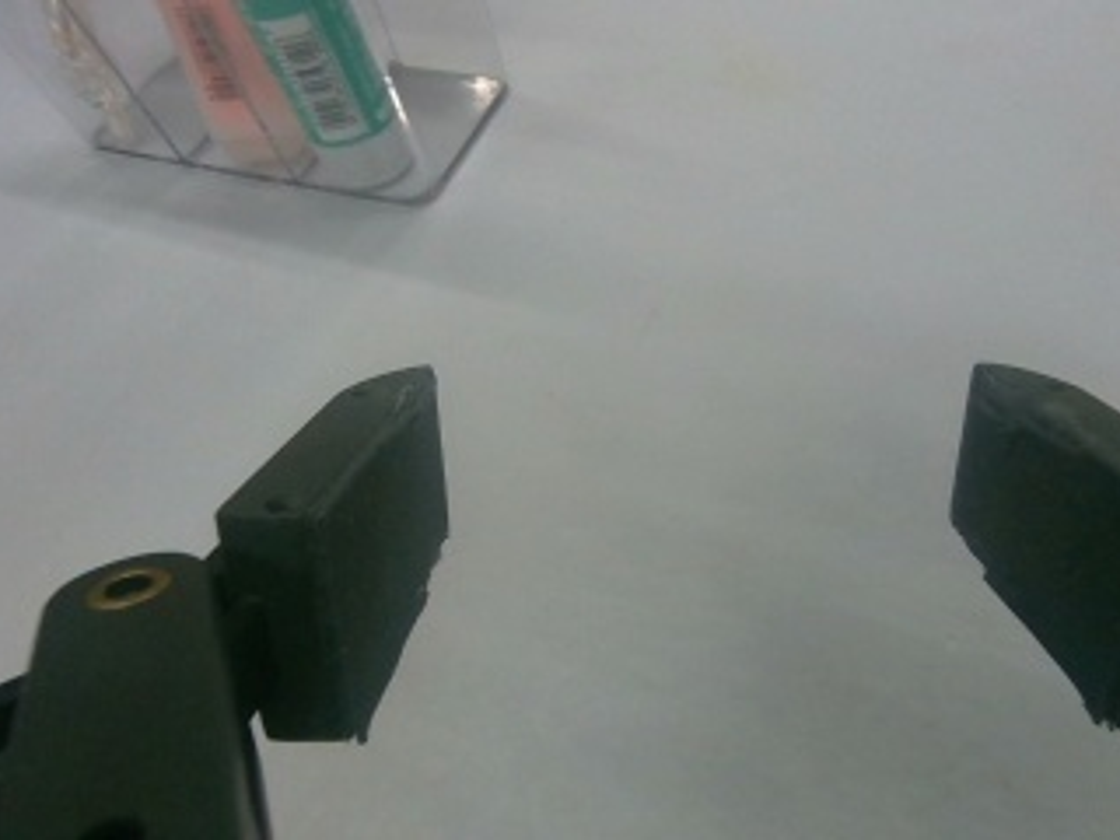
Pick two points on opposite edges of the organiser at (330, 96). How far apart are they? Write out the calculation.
Actual size ~ 13.5 cm
Edge pixels: (50, 101), (502, 101)
Size in pixels = 502 - 50 = 452 px
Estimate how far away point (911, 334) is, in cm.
17.4
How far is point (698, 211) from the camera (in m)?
0.20
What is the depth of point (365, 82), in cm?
18.2
